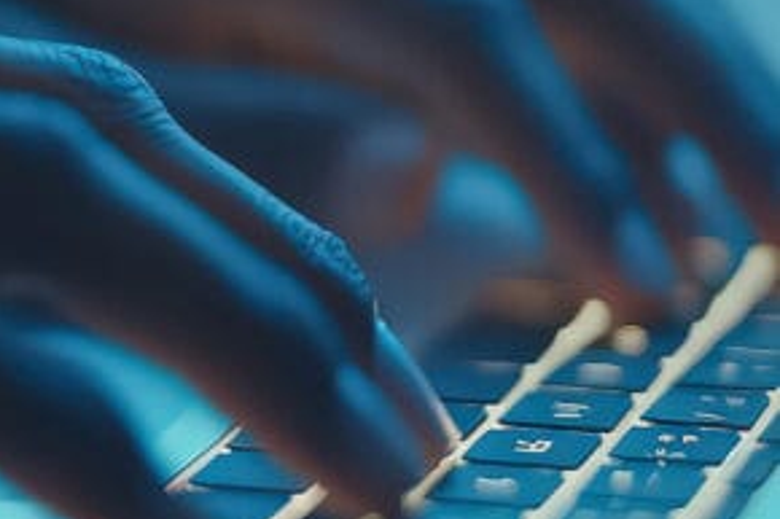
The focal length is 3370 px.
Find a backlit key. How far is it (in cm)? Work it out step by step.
Position in the image: (533, 447)
Opposite edges: (472, 447), (595, 447)
Span in pixels = 595 - 472 = 123 px
Physical span ≈ 1.5 cm
Depth = focal length × physical span / span in pixels = 3370 × 1.5 / 123 = 41.1 cm
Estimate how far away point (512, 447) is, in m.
0.409
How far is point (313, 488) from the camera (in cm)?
39.2
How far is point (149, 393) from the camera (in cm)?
43.4
